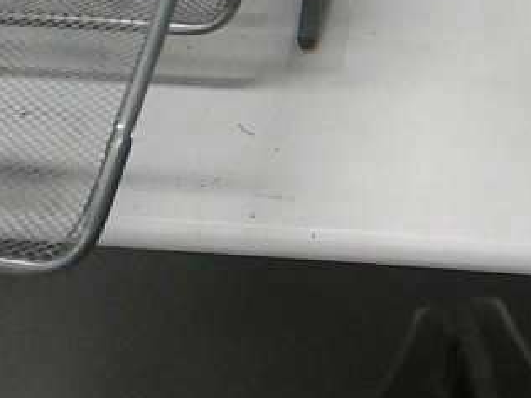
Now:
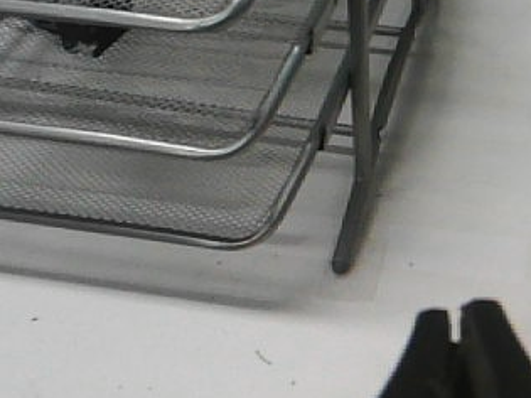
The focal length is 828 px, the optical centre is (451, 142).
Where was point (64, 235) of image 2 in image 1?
[35, 33]
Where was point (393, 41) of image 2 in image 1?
out of view
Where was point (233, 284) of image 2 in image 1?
[206, 66]
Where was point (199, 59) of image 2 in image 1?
out of view
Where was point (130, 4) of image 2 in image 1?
out of view
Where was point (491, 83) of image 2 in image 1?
out of view
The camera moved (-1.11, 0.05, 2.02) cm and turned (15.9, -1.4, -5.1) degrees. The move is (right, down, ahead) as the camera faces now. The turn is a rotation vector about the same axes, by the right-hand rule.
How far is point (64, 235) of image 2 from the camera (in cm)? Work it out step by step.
In image 1: (35, 33)
Lens distortion: small
Corrected for the turn = (35, 33) rotated by (-15.9, 1.4, 5.1) degrees = (63, 229)
Shift in y = 229 - 235 = -6 px, too small to triangulate
Depth by eye ~ 45.5 cm
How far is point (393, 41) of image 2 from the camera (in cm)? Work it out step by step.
In image 1: out of view, so can't triangulate
Depth by eye ~ 56.3 cm
